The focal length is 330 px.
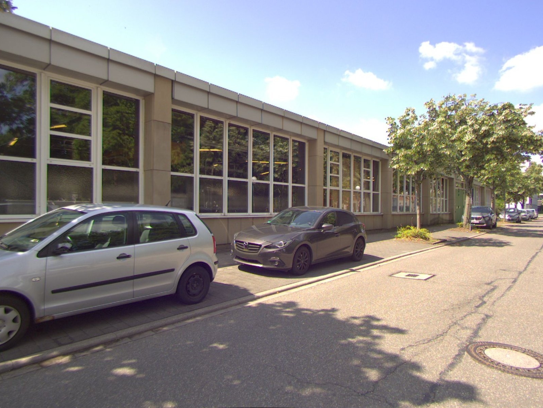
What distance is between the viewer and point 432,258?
9.78 meters

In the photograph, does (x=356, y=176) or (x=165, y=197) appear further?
(x=356, y=176)

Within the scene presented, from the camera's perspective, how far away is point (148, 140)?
8.56 m

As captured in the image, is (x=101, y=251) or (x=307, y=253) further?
(x=307, y=253)

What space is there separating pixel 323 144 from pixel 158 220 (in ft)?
37.0

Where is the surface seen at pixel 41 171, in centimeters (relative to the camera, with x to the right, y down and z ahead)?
(-498, -67, 709)

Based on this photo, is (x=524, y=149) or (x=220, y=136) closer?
(x=220, y=136)

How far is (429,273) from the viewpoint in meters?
7.63

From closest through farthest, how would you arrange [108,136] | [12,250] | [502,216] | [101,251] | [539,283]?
[12,250], [101,251], [539,283], [108,136], [502,216]

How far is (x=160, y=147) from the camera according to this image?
8708 mm

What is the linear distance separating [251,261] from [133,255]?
3212mm

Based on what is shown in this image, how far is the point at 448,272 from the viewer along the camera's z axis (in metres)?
7.56

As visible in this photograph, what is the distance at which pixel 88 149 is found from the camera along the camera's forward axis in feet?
25.7

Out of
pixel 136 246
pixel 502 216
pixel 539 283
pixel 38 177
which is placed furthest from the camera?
pixel 502 216

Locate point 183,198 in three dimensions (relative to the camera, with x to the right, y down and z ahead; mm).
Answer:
(-2889, -177, 10865)

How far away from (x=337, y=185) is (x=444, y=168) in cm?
485

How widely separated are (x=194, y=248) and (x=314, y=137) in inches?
407

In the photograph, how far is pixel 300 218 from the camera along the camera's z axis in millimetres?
9451

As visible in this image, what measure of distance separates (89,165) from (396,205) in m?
19.5

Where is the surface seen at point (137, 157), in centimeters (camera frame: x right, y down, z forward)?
(-355, -117, 877)

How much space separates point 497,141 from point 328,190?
35.8 ft

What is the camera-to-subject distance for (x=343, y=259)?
9275 mm

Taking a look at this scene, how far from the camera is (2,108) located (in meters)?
10.0
